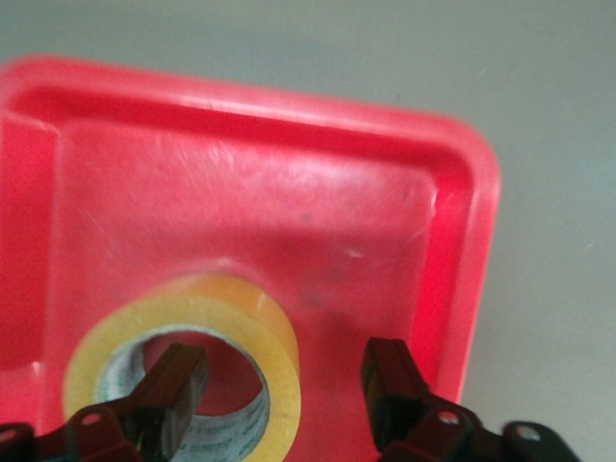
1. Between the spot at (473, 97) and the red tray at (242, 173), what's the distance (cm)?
14.1
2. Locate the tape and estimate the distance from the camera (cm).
(275, 351), 17.5 centimeters
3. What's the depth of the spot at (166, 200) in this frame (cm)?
21.3
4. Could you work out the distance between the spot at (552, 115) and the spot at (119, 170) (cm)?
25.4
